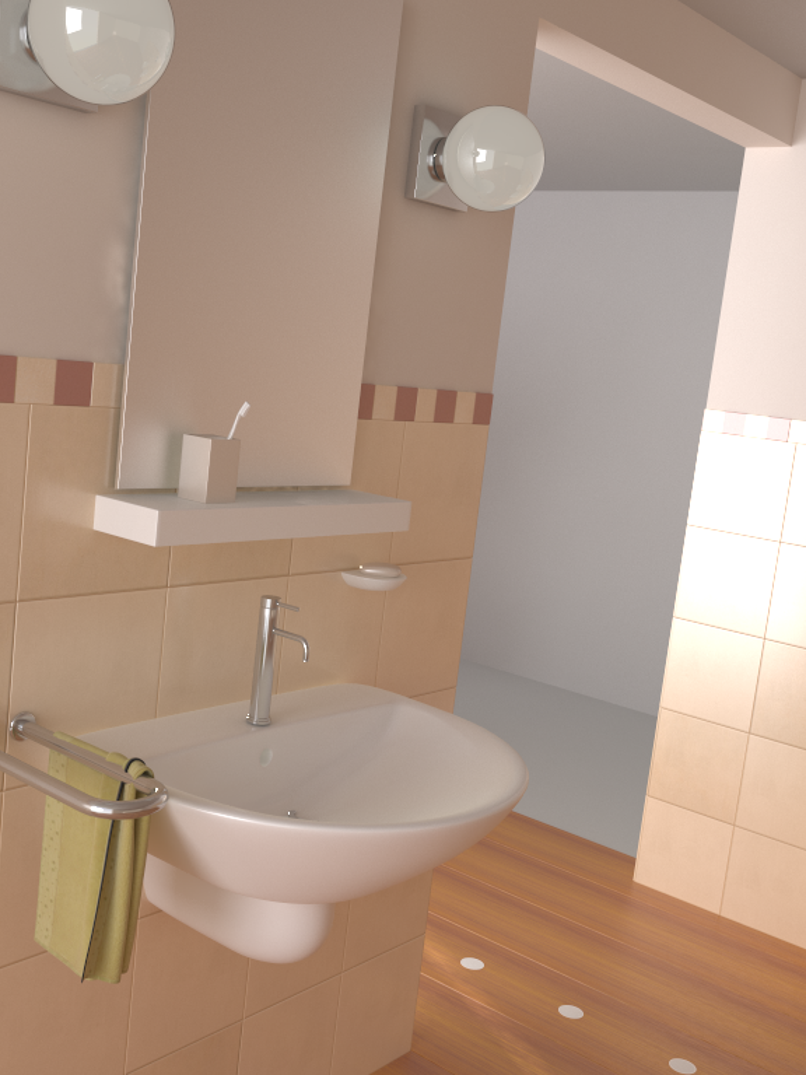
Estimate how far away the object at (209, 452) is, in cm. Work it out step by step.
Opposite edges: (246, 401), (230, 502)
Real span ≈ 14.8 cm
Apparent span = sqrt((246 - 230)^2 + (502 - 401)^2) = 102 px
Focal length ≈ 1240 px
Distance from the camera = focal length * real span / apparent span = 1240 * 14.8 / 102 = 179.9 cm
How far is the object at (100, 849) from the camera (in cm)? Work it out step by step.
Opposite edges: (103, 749), (84, 980)
Real span ≈ 30.5 cm
Apparent span = sqrt((103 - 84)^2 + (980 - 749)^2) = 232 px
Distance from the camera = focal length * real span / apparent span = 1240 * 30.5 / 232 = 163.0 cm
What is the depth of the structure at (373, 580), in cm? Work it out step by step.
Opposite edges: (340, 573), (405, 578)
Real span ≈ 11.5 cm
Apparent span = sqrt((405 - 340)^2 + (578 - 573)^2) = 65 px
Distance from the camera = focal length * real span / apparent span = 1240 * 11.5 / 65 = 219.4 cm
